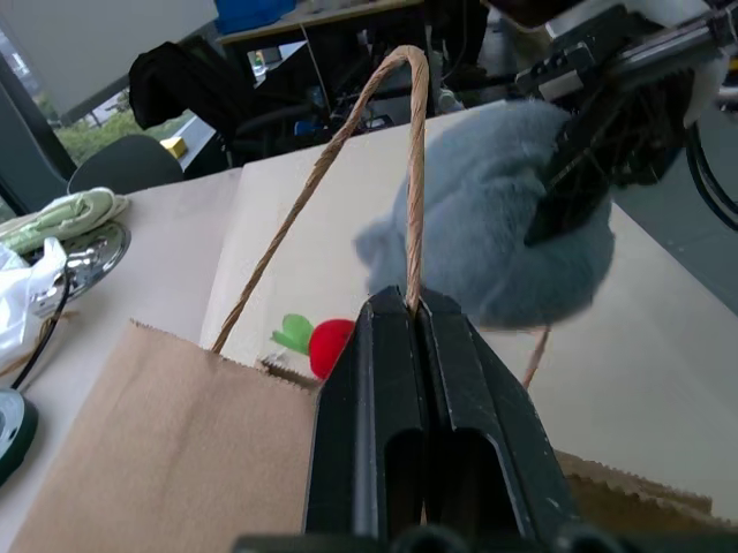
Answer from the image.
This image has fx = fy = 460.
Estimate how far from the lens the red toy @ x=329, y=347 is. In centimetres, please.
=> 29.5 cm
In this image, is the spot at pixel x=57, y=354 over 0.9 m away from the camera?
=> Nope
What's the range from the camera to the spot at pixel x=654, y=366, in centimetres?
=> 27.7 cm
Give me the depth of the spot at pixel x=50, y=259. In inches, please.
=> 19.3 in
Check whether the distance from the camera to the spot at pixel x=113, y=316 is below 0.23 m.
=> Nope
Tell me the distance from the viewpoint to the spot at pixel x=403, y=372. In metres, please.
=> 0.066 m
